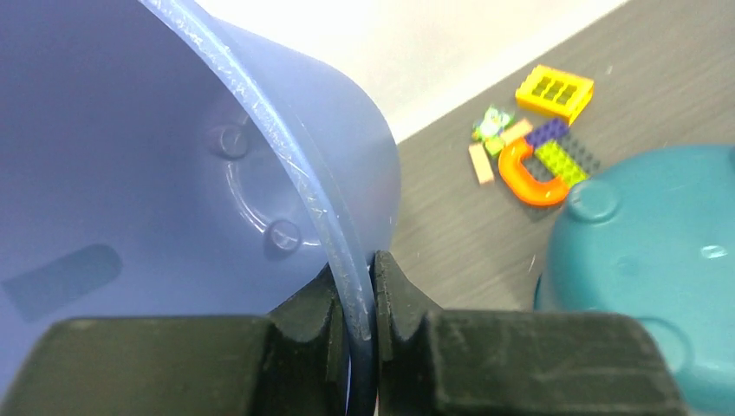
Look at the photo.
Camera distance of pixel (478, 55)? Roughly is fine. 67 centimeters
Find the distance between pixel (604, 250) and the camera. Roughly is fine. 29 centimeters
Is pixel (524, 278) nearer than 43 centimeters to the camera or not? no
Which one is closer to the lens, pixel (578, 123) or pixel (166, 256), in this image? pixel (166, 256)
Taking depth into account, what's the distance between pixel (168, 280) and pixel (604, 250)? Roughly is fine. 31 centimeters
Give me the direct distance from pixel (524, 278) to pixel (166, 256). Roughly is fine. 48 centimeters
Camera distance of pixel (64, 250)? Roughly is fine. 19 centimeters
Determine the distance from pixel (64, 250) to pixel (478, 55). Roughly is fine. 67 centimeters
